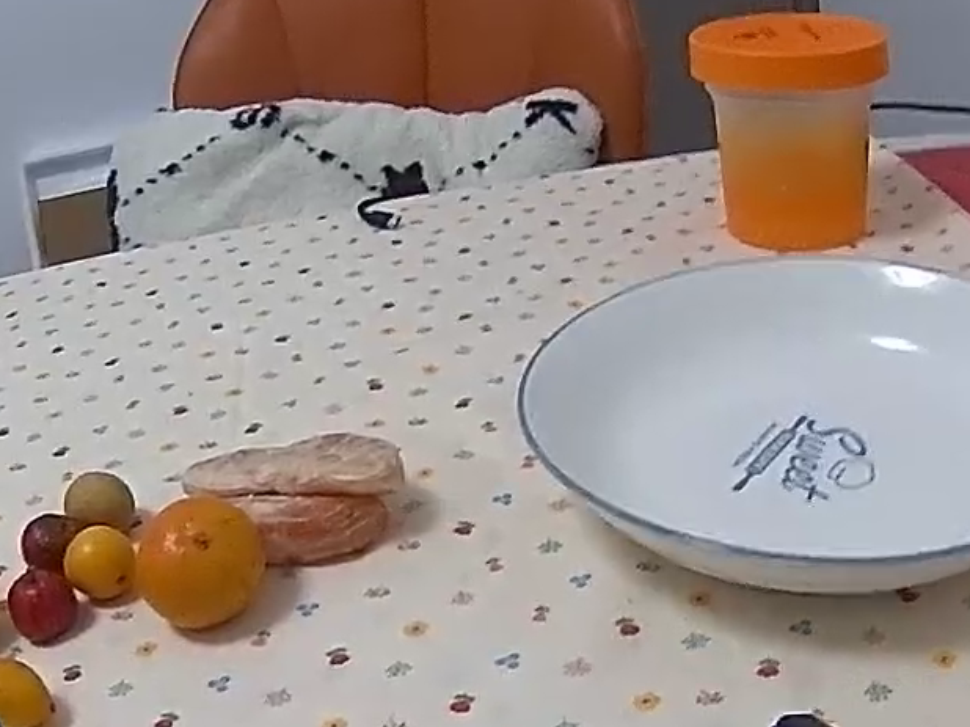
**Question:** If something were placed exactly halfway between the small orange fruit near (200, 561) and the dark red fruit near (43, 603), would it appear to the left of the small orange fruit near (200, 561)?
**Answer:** Yes.

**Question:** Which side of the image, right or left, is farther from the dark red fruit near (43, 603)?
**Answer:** Right.

